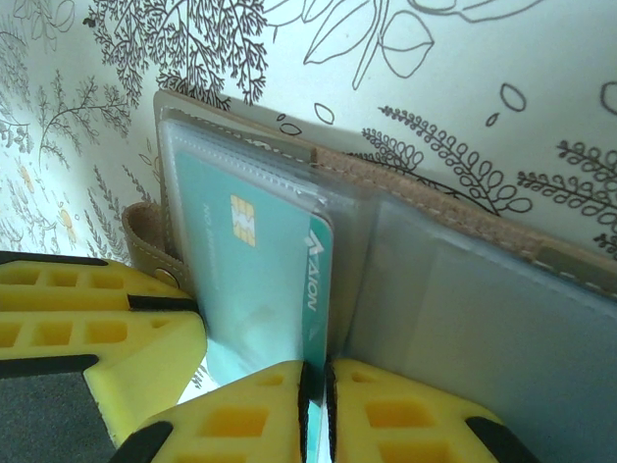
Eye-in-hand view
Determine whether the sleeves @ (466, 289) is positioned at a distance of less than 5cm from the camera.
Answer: no
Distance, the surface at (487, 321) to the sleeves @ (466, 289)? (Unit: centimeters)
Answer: 0.6
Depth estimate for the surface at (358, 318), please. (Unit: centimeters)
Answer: 8.2
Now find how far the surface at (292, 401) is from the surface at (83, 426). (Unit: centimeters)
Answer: 5.4
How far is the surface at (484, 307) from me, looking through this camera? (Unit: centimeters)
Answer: 6.1
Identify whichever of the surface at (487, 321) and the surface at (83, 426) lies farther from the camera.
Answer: surface at (83, 426)
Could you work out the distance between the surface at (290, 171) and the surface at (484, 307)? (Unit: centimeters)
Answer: 4.3
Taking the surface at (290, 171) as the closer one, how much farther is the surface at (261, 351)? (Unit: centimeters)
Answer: 3.0
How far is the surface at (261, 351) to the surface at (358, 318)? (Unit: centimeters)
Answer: 3.7
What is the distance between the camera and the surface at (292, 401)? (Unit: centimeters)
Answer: 7.0
